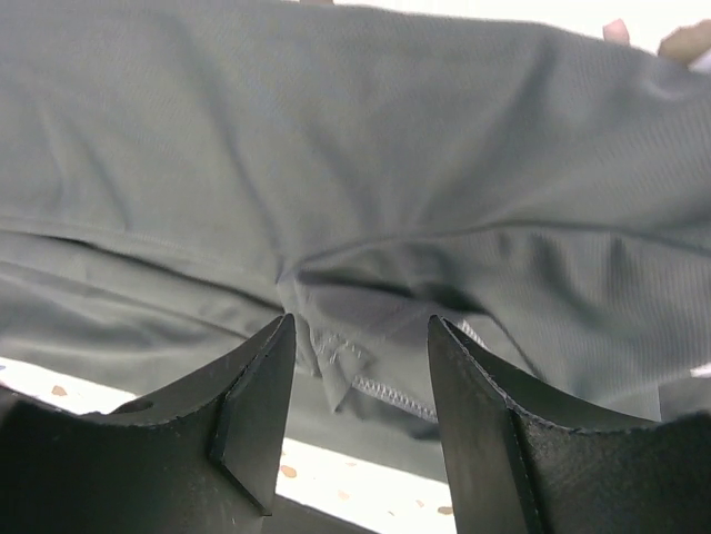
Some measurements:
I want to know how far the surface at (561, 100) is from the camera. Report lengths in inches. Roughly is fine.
5

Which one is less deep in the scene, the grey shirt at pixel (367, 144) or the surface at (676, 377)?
grey shirt at pixel (367, 144)

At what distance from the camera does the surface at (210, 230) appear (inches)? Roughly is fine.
8

